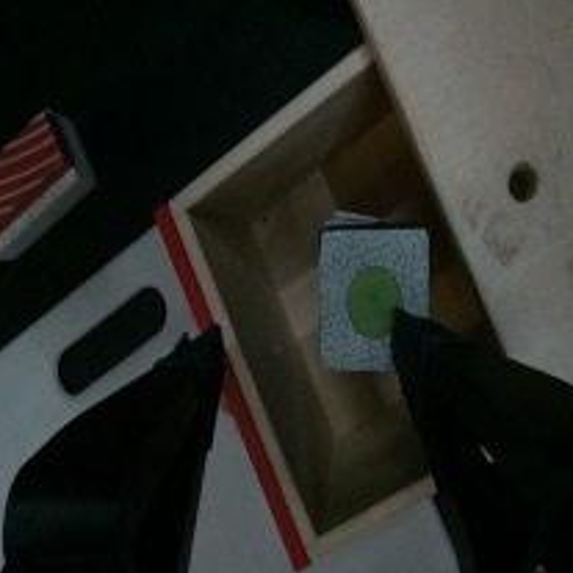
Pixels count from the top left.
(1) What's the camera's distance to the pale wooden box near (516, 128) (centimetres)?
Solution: The camera is separated from the pale wooden box near (516, 128) by 12.7 centimetres.
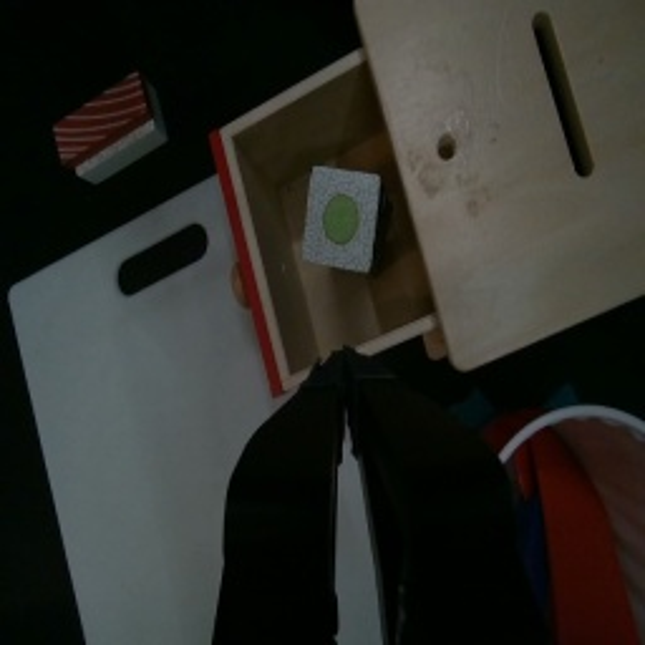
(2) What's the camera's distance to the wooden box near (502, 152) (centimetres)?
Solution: The camera is separated from the wooden box near (502, 152) by 17.7 centimetres.
